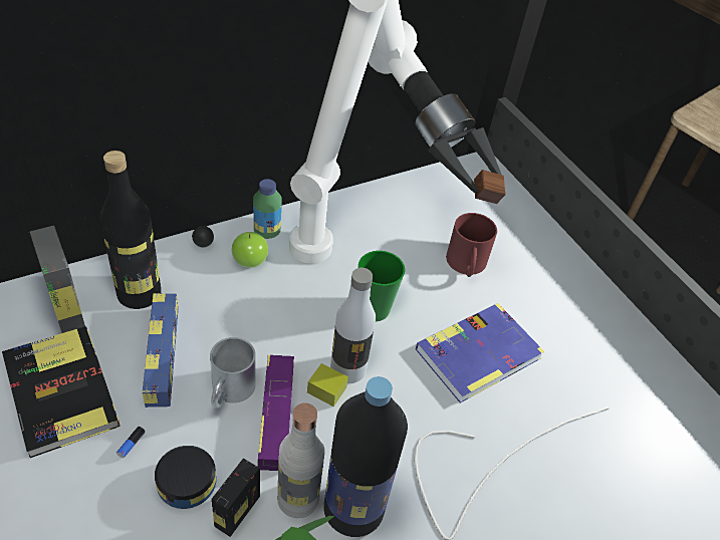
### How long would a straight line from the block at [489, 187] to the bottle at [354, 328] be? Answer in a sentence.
It comes to 29.0 cm.

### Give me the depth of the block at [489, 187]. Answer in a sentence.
That's 112.7 cm.

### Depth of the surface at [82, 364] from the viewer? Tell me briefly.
Roughly 118.1 cm.

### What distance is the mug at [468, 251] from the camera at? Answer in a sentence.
That's 137.8 cm.

